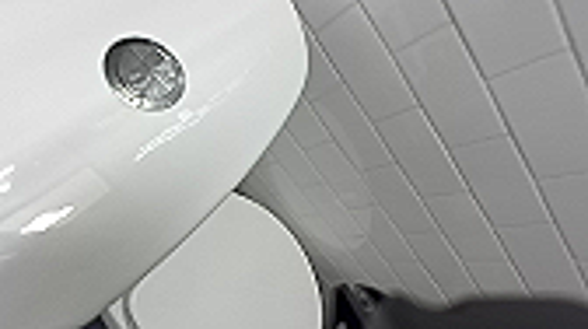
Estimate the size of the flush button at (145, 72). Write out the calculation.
Real size ≈ 4.9 cm
Edge pixels: (121, 97), (166, 52)
Apparent size = √((166 - 121)² + (97 - 52)²) = 64 px
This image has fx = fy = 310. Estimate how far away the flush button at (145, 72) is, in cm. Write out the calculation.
Depth = focal length × real size / apparent size = 310 × 4.9 / 64 = 23.7 cm
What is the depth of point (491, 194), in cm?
43.9
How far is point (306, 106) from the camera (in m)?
0.507
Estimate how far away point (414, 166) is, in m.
0.476
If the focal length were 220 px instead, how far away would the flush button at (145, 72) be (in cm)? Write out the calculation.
Depth = focal length × real size / apparent size = 220 × 4.9 / 64 = 16.8 cm
